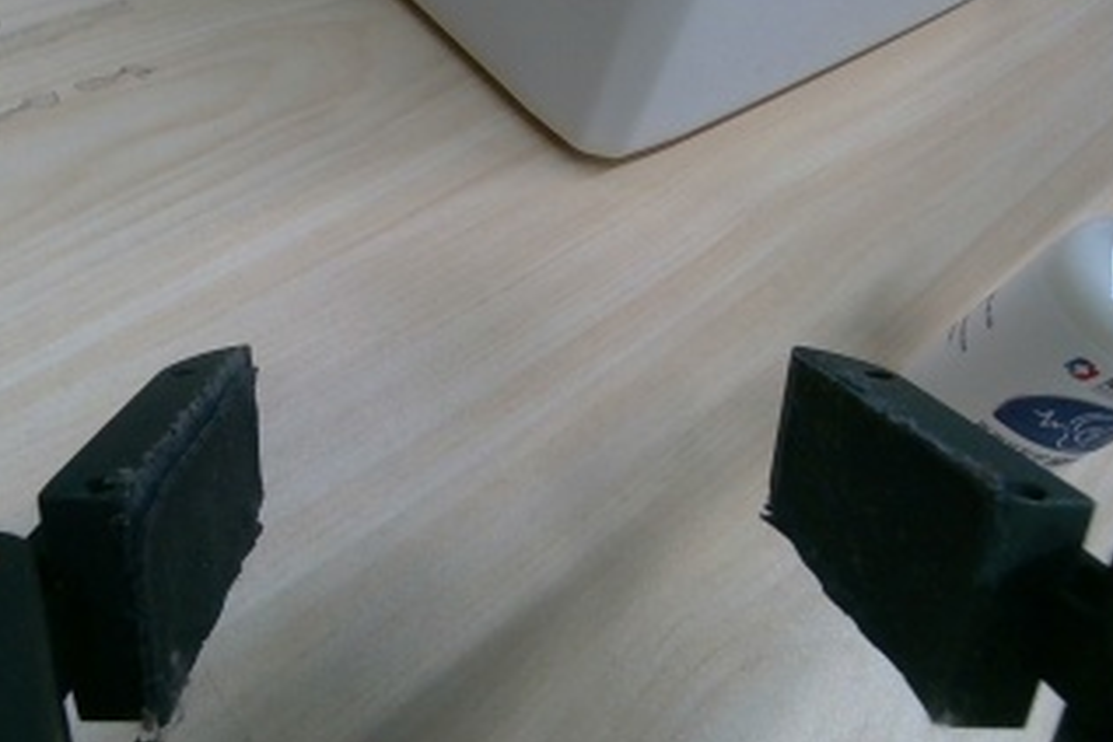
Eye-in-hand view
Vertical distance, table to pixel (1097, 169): 0.0 inches
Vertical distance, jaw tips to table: 1.3 inches
